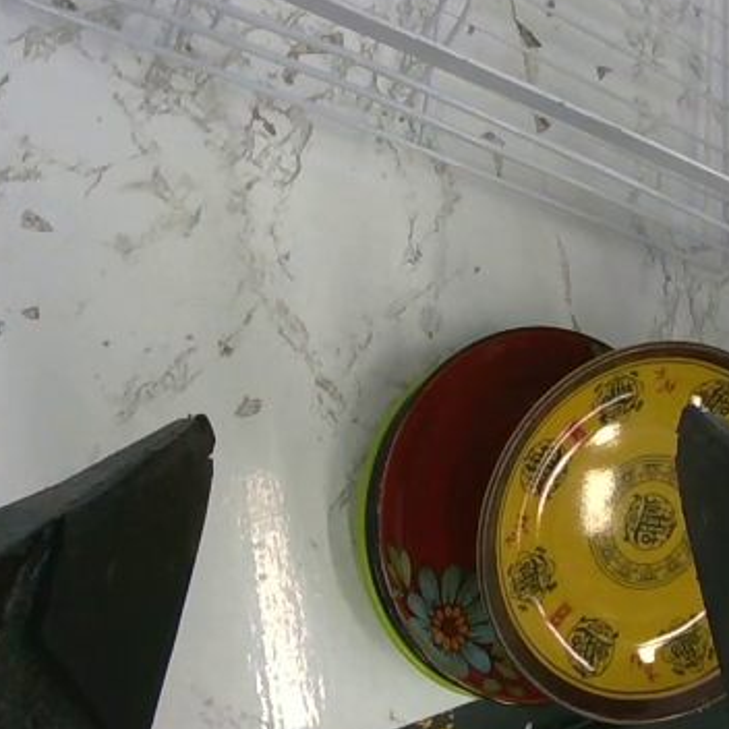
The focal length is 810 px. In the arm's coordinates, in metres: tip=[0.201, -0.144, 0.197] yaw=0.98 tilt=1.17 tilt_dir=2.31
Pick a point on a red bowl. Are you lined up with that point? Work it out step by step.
Red bowl: pixel (454, 429)
Going straight down, the gripper lands at: (201, 482)
Error right in the picture ≈ 0.095 m
Error up in the picture ≈ 0.023 m
Picture right, in the arm's axes = (cos(yaw), sin(yaw)) = (cos(0.98), sin(0.98)) = (0.557, 0.830)
Picture up, in the arm's axes = (-sin(yaw), cos(yaw)) = (-0.830, 0.557)
Move = error right * picture right + error up * picture up = 0.095 * (0.557, 0.830) + 0.023 * (-0.830, 0.557) = (0.034, 0.092) m
Target = tip + move = (0.201, -0.144) + (0.034, 0.092) = (0.235, -0.052) m
Length of the move = sqrt(0.034^2 + 0.092^2) = 0.098 m
Lined up (within 0.02 m)? 0.098 >= 0.02, so no
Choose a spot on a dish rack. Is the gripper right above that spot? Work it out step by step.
Dish rack: pixel (506, 5)
Going straight down, the gripper lands at: (201, 482)
Error right in the picture ≈ 0.139 m
Error up in the picture ≈ 0.251 m
Picture right, in the arm's axes = (cos(yaw), sin(yaw)) = (cos(0.98), sin(0.98)) = (0.557, 0.830)
Picture up, in the arm's axes = (-sin(yaw), cos(yaw)) = (-0.830, 0.557)
Move = error right * picture right + error up * picture up = 0.139 * (0.557, 0.830) + 0.251 * (-0.830, 0.557) = (-0.131, 0.255) m
Target = tip + move = (0.201, -0.144) + (-0.131, 0.255) = (0.070, 0.111) m
Length of the move = sqrt((-0.131)^2 + 0.255^2) = 0.287 m
Lined up (within 0.02 m)? 0.287 >= 0.02, so no
